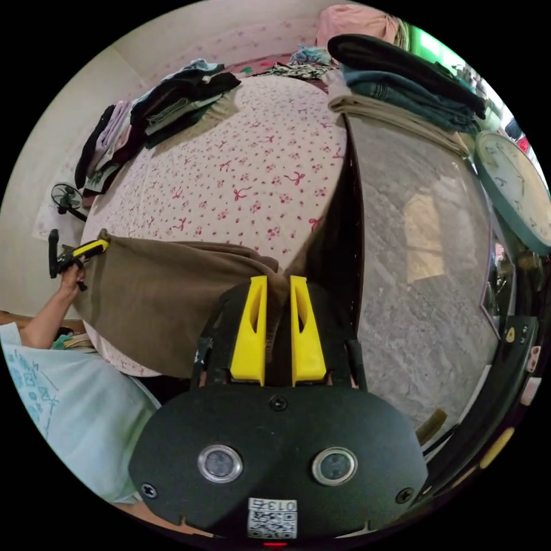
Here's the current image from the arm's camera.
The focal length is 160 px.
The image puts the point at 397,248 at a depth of 15.4 centimetres.
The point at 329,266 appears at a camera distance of 20.5 centimetres.
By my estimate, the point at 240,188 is 23.7 centimetres from the camera.
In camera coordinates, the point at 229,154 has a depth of 25.9 centimetres.
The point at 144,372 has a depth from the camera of 23.5 centimetres.
